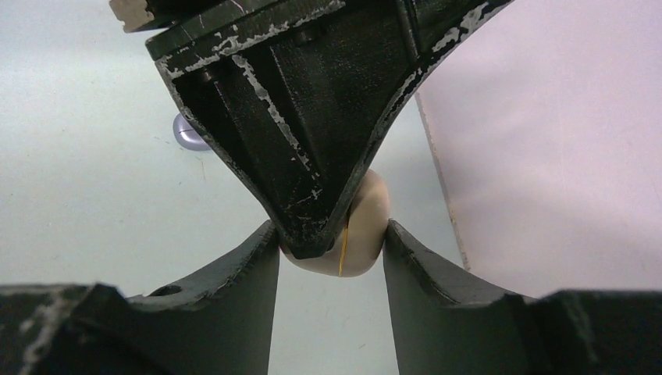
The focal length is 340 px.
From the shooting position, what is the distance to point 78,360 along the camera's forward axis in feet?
0.113

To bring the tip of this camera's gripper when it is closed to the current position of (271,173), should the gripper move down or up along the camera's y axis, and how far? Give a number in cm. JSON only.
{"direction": "up", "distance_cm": 2.2}

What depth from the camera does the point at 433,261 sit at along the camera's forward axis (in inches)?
3.80

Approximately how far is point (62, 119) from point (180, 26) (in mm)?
330

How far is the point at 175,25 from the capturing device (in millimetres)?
76

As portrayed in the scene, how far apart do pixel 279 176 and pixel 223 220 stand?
28.6cm

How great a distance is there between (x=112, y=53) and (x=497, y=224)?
572 mm

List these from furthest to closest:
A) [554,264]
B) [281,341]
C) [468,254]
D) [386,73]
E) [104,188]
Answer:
1. [468,254]
2. [554,264]
3. [281,341]
4. [104,188]
5. [386,73]

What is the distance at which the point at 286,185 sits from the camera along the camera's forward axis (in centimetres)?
11.1

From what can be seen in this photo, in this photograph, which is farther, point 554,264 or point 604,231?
point 554,264

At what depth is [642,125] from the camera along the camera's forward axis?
388 millimetres

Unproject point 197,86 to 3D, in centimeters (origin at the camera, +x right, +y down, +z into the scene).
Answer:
(-3.7, -2.7, 8.9)

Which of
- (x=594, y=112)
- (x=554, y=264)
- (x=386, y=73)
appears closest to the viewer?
(x=386, y=73)

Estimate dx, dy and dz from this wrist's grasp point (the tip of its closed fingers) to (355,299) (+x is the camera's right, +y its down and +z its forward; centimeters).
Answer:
(2.9, 12.7, 28.7)

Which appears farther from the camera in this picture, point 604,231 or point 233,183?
point 604,231

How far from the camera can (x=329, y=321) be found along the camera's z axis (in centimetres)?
40.9

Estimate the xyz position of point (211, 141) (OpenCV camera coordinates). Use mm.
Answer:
(-35, -14, 97)

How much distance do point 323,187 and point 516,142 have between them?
1.614 ft

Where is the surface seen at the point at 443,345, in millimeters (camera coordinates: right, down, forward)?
(22, 31, 67)

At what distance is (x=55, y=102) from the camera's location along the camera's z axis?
0.316 m

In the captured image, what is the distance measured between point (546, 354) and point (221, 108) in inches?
3.62

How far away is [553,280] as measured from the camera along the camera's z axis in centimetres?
48.0

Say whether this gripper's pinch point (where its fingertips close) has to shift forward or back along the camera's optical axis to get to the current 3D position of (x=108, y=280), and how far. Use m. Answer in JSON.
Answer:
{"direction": "forward", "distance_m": 0.154}

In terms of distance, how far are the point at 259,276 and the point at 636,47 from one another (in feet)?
1.667

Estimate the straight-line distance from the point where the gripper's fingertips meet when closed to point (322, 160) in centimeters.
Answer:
5.5

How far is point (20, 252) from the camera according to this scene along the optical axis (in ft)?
0.907
